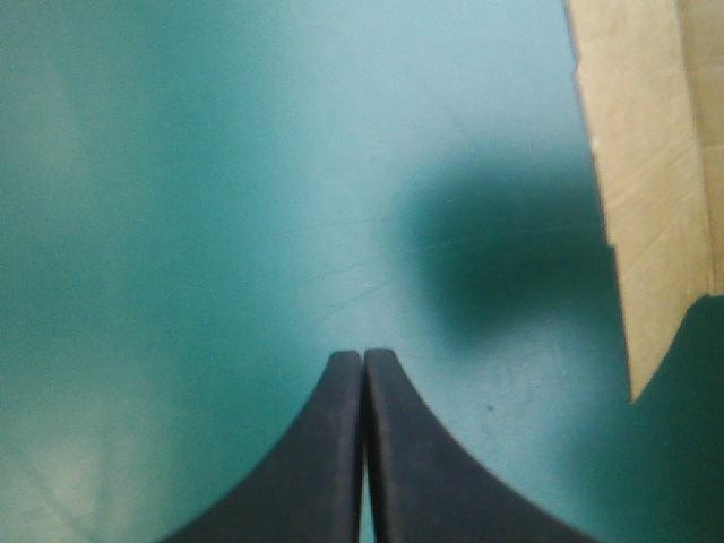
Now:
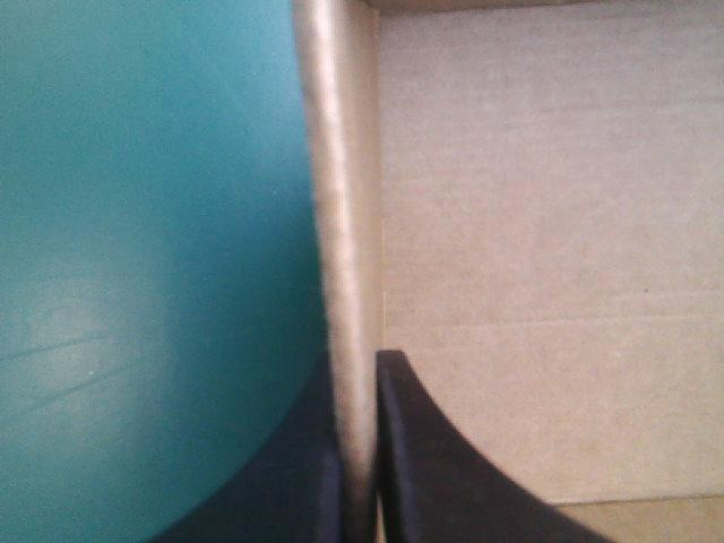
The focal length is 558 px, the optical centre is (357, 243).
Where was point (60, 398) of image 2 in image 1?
[343, 304]
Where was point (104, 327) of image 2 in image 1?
[370, 251]
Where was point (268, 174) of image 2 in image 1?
[469, 144]
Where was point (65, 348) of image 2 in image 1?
[344, 268]
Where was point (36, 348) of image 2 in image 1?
[325, 269]
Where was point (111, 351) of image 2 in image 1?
[376, 267]
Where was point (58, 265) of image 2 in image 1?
[337, 210]
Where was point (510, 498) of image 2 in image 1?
on the gripper
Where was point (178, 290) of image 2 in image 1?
[418, 222]
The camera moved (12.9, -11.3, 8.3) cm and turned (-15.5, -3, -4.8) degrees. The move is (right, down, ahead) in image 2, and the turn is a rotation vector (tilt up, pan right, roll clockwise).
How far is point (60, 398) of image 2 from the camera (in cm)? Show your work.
Same point in image 1: (343, 304)
Lens distortion: small
With the camera's turn undone = (343, 304) rotated by (15.5, 3, 4.8) degrees = (374, 152)
Disparity in x = 374 - 60 = 314 px
Pixels from centre = 374 - 357 = 17 px
Depth = (focal length * move right - pixels from centre * move ahead) / disparity = (558 * 12.9 - 17 * 8.3) / 314 = (7198.2 - 141.1) / 314 = 7057.1 / 314 = 22.5 cm
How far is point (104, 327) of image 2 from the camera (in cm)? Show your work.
Same point in image 1: (370, 251)
Lens distortion: small
With the camera's turn undone = (370, 251) rotated by (15.5, 3, 4.8) degrees = (406, 99)
Disparity in x = 406 - 104 = 302 px
Pixels from centre = 406 - 357 = 49 px
Depth = (focal length * move right - pixels from centre * move ahead) / disparity = (558 * 12.9 - 49 * 8.3) / 302 = (7198.2 - 406.7) / 302 = 6791.5 / 302 = 22.5 cm
